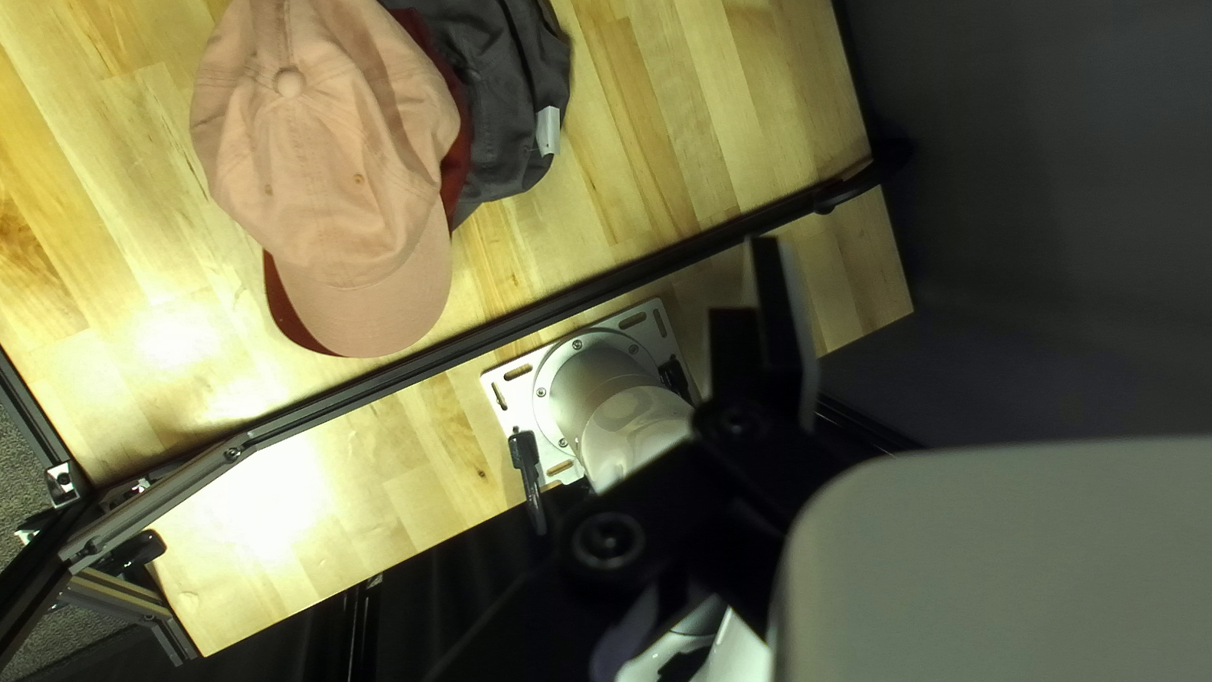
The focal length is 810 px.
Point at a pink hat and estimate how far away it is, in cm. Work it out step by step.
Location: (322, 101)
Opposite edges: (240, 224), (443, 80)
Span in pixels = √((443 − 240)² + (224 − 80)²) = 249 px
Real span ≈ 16.6 cm
Distance = focal length × real span / span in pixels = 810 × 16.6 / 249 = 54.0 cm
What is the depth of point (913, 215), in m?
0.80
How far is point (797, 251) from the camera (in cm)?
79.8
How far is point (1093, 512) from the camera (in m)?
0.07
